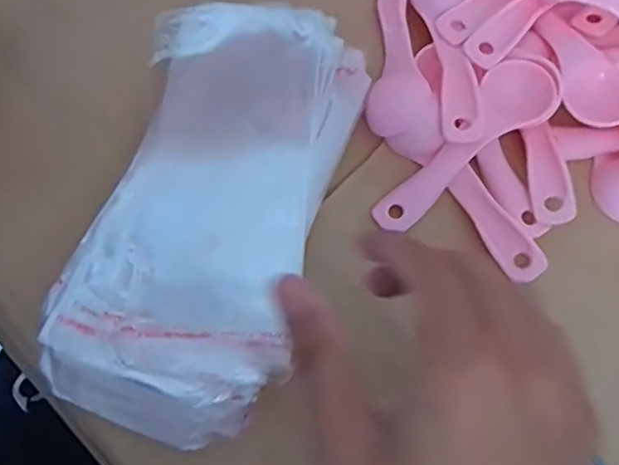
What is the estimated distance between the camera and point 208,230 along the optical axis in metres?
0.271

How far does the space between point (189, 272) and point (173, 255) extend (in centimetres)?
1.1

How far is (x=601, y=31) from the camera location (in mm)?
315

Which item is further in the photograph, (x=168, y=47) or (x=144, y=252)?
(x=168, y=47)

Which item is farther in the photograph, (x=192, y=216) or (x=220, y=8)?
(x=220, y=8)

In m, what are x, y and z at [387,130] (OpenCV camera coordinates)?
(0.040, -0.052, 0.304)

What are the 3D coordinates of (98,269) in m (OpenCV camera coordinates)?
(-0.092, 0.016, 0.259)

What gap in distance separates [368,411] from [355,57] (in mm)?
175

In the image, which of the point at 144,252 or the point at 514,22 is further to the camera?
the point at 514,22

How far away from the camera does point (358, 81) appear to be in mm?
294

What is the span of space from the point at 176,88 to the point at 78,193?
2.91 inches

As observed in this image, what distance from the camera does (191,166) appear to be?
0.282 meters

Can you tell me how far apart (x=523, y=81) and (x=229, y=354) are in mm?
196

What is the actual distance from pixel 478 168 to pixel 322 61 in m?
0.096

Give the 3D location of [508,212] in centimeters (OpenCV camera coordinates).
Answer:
(9.9, -1.0, 30.3)

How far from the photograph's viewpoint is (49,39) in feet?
1.088

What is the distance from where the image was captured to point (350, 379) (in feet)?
0.645

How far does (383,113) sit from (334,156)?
0.122 ft

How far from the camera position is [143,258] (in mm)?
262

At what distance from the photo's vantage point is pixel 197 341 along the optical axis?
24.9 centimetres

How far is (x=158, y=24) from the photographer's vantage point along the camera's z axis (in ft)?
1.002
